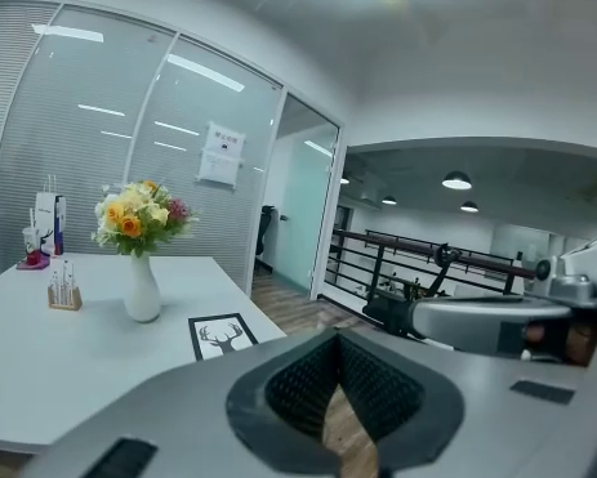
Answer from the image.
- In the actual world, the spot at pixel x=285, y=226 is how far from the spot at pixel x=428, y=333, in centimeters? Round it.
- 296 centimeters
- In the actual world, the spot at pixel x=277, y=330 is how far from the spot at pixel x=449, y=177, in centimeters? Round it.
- 352 centimeters
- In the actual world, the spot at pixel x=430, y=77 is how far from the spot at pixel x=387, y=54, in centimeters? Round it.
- 91 centimeters
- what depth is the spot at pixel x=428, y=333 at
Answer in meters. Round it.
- 0.10 meters
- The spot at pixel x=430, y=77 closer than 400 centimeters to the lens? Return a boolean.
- true
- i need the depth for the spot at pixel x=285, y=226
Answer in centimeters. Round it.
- 304 centimeters
